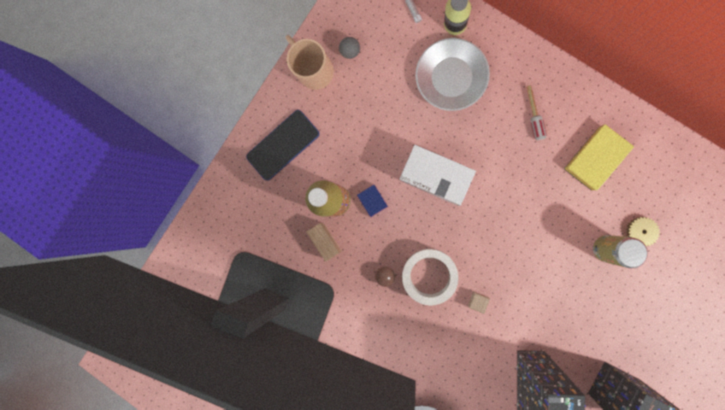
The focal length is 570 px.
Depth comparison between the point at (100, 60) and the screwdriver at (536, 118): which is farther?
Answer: the point at (100, 60)
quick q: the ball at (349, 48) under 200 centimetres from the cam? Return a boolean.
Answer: true
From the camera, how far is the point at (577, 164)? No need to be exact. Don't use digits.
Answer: one hundred six centimetres
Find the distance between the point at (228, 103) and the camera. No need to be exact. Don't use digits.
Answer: two hundred fourteen centimetres
